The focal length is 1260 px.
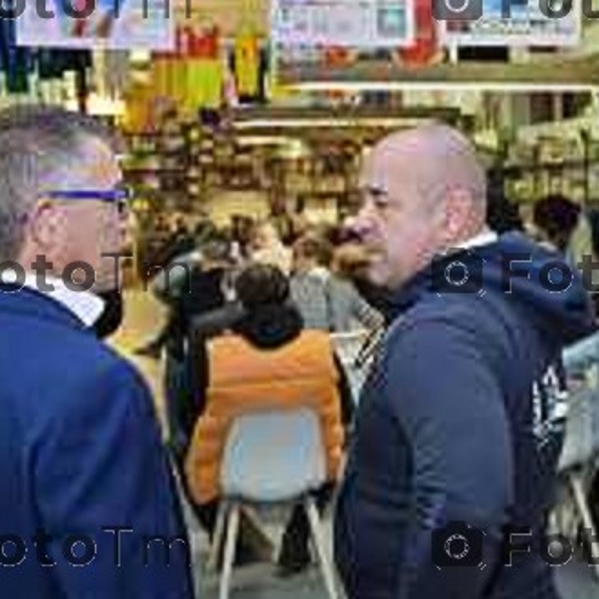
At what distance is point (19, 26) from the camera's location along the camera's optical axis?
4.50 m

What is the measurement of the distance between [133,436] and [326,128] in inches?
521

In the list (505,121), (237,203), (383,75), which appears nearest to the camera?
(383,75)

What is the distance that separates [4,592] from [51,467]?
0.26 metres

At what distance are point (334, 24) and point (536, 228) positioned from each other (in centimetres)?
296

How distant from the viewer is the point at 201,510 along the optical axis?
17.8 ft

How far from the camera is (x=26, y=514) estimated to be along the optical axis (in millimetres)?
1687

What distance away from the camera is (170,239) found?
13.4 metres

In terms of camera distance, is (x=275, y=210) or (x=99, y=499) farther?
(x=275, y=210)

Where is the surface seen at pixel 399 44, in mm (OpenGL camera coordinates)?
(379, 965, -4720)

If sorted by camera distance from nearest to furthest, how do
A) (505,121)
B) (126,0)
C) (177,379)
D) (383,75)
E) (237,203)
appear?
(126,0)
(177,379)
(383,75)
(505,121)
(237,203)

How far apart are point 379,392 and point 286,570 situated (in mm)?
3557

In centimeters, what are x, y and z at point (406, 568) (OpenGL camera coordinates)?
(16, -40, -186)

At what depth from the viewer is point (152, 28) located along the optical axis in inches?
179

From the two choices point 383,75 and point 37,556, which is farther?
point 383,75

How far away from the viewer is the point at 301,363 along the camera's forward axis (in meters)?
4.84

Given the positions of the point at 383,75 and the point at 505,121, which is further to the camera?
the point at 505,121

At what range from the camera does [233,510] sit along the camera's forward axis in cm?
504

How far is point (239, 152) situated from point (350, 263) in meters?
13.4

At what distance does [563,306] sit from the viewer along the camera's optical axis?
2031 mm

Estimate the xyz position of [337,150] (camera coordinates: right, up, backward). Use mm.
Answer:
(564, 2206, -18515)

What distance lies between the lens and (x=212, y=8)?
1110 cm

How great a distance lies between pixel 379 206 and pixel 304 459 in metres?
2.99
